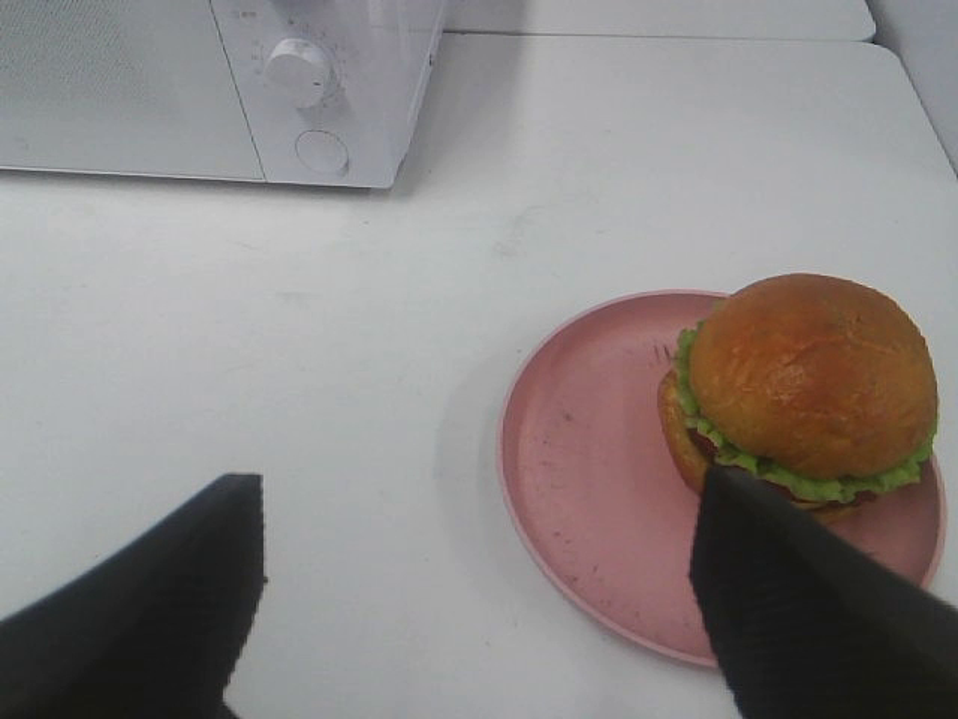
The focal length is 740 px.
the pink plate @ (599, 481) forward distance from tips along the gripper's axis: 9.0 in
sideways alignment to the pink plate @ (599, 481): 2.6 in right
